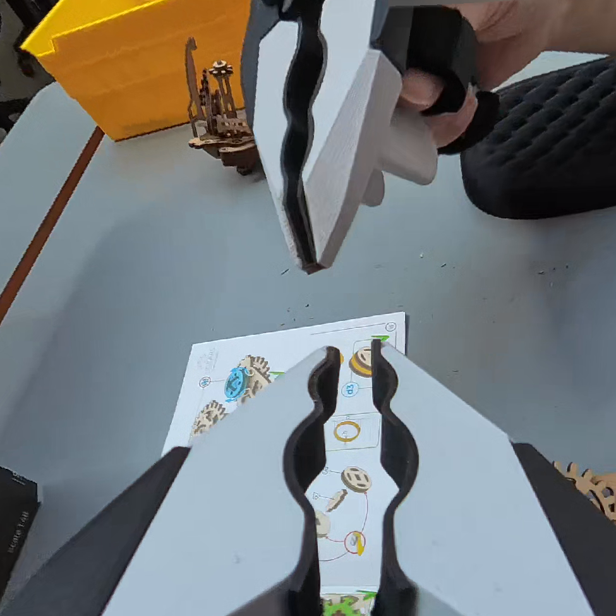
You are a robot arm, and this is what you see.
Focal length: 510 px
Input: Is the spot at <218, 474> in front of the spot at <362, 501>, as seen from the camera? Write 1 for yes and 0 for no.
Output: 1
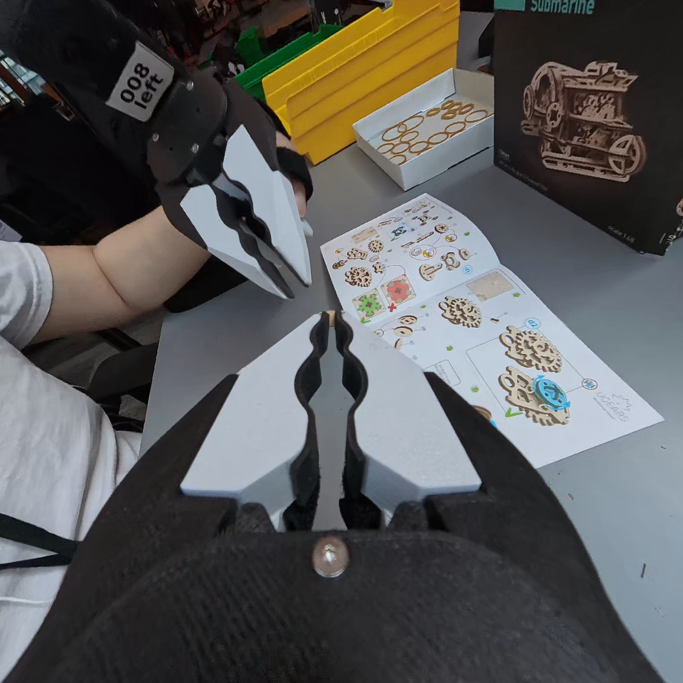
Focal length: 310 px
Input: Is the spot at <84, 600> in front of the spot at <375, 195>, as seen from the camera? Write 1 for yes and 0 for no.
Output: 1
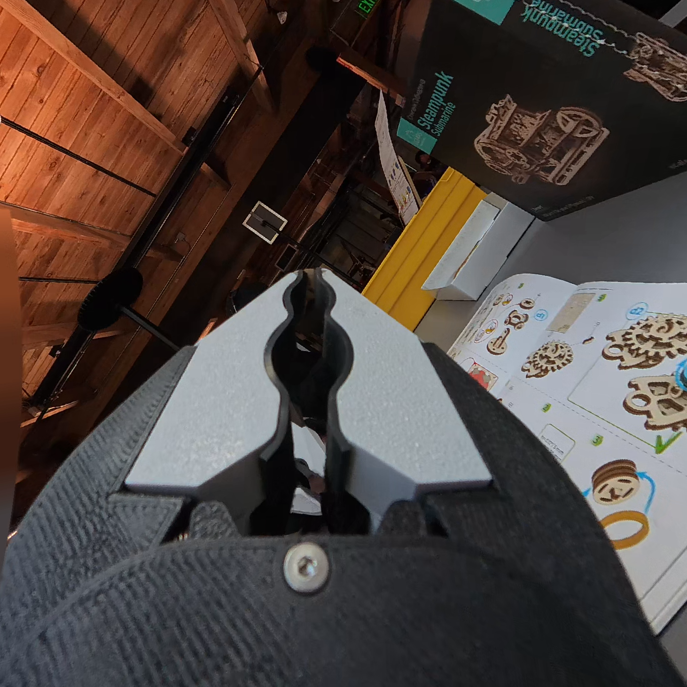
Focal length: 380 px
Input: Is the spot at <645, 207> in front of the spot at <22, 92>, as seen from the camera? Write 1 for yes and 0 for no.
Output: 1
